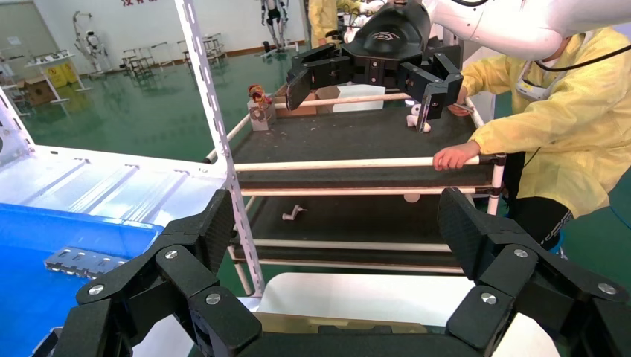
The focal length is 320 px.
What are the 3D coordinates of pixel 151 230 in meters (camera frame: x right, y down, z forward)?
(-0.224, 0.065, 0.438)

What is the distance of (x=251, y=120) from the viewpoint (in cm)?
163.8

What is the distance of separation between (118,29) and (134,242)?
748.0 centimetres

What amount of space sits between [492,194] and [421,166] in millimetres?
244

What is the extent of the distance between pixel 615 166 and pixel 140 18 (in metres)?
7.40

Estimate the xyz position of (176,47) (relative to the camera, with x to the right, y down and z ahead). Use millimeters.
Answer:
(-2812, -2713, 6483)

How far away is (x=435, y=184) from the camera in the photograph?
1096mm

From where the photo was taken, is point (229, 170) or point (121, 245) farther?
point (229, 170)

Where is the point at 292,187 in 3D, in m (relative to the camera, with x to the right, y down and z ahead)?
(-0.088, 0.020, 1.212)

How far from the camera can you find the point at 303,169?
1234 millimetres

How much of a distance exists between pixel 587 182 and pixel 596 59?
403 millimetres

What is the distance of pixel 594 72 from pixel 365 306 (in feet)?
2.91

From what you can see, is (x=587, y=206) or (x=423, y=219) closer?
(x=587, y=206)

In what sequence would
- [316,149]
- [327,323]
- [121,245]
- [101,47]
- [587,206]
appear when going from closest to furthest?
[121,245] < [327,323] < [587,206] < [316,149] < [101,47]

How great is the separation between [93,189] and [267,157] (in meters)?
0.82

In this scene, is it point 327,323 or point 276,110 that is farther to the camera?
point 276,110

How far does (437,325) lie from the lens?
666mm

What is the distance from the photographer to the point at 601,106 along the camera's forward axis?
879 mm

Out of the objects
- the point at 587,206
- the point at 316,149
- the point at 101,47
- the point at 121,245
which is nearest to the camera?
the point at 121,245

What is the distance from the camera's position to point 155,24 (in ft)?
20.50

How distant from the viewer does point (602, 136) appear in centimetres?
98.0

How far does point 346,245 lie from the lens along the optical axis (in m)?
1.39

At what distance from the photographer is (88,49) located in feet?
20.72
